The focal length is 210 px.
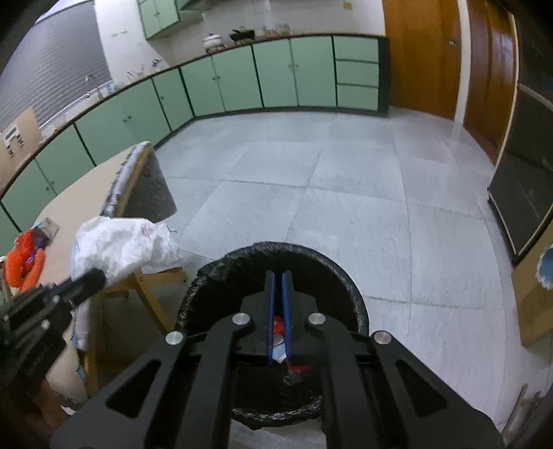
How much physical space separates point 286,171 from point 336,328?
110.3 centimetres

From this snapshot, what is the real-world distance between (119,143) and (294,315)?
6.750 ft

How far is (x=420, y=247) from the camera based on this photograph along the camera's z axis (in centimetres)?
68.2

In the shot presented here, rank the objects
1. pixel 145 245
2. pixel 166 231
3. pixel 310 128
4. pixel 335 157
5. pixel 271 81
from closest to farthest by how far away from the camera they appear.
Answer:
1. pixel 145 245
2. pixel 166 231
3. pixel 335 157
4. pixel 310 128
5. pixel 271 81

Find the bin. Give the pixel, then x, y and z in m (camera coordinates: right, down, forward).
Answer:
(349, 286), at (0.120, 0.103, 0.335)

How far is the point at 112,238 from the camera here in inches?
5.18

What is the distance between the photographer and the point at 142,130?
1.56 m

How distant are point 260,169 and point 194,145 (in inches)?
33.13

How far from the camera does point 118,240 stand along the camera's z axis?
134mm

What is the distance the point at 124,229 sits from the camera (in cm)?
14.0

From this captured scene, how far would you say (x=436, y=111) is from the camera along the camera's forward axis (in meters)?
1.61

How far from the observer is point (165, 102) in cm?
171.5

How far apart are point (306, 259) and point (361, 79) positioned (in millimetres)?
1736

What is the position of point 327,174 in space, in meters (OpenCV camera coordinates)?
(0.250, -0.263, 1.055)

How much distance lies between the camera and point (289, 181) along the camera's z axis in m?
1.06

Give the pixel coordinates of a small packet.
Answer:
(47,227)

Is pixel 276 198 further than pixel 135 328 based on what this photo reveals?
Yes

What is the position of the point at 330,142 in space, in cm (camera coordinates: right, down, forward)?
(34.0, -55.6, 130.5)

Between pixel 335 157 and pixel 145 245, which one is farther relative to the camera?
pixel 335 157
